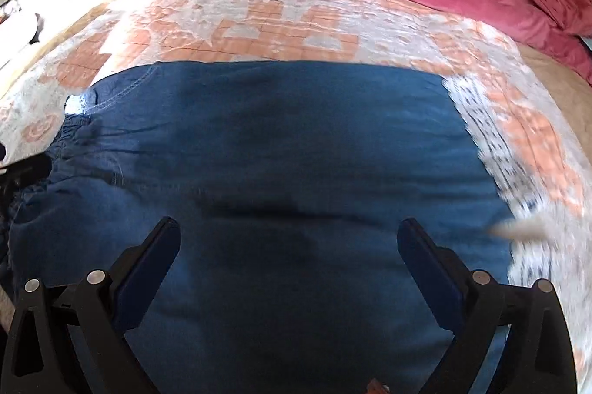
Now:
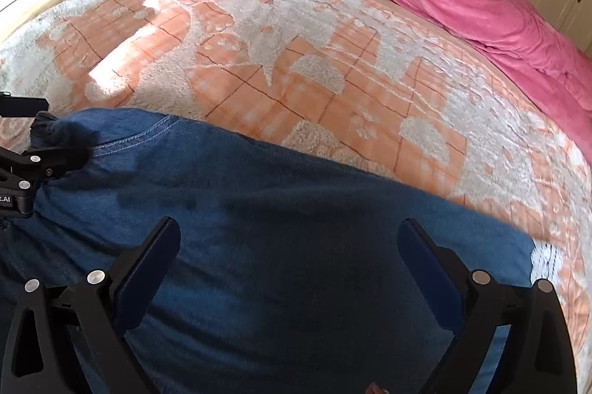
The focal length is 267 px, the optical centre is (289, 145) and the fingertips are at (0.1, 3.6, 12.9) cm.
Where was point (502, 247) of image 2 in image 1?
[404, 80]
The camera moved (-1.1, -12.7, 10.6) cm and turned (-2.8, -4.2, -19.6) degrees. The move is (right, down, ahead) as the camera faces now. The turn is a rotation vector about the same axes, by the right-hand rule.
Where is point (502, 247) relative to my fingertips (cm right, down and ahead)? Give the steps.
Same point in image 1: (404, 80)
Lens distortion: too large to triangulate
Depth ~ 16.8 cm
Right of the camera ~ 19.0 cm
Down from the camera ~ 9.1 cm
Offset = (right, down, depth) - fingertips = (19.0, 9.1, 16.8) - (0.1, 3.6, 12.9) = (18.9, 5.5, 3.9) cm
Between the fingers? no
